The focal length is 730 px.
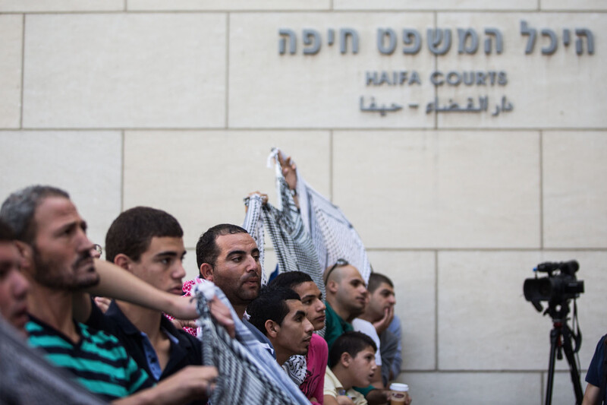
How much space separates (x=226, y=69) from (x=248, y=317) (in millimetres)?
3342

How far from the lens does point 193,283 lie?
12.6 ft

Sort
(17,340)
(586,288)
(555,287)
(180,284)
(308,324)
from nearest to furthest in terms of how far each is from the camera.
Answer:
(17,340) < (180,284) < (308,324) < (555,287) < (586,288)

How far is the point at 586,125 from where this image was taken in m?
6.59

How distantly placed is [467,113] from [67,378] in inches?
216

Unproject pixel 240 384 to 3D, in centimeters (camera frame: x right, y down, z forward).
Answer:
(-21, 60, 242)

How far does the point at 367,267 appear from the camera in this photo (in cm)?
595

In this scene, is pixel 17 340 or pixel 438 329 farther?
pixel 438 329

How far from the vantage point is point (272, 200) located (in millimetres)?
6523

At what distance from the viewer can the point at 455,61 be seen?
659 cm

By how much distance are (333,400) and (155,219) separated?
2146 mm

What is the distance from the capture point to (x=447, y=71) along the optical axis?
259 inches

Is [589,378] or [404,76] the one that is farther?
[404,76]

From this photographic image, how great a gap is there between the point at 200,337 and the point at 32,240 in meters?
0.95

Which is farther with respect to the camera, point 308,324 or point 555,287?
point 555,287

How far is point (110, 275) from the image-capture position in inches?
88.4

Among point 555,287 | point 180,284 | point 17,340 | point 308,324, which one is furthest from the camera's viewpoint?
point 555,287

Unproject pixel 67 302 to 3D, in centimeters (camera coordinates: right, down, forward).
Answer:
(-66, 28, 206)

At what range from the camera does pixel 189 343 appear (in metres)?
2.56

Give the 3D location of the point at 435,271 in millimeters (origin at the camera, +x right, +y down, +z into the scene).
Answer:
(1174, 612, 6512)

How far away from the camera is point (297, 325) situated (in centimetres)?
377

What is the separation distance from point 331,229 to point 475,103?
6.49 feet

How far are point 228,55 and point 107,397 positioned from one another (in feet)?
16.4
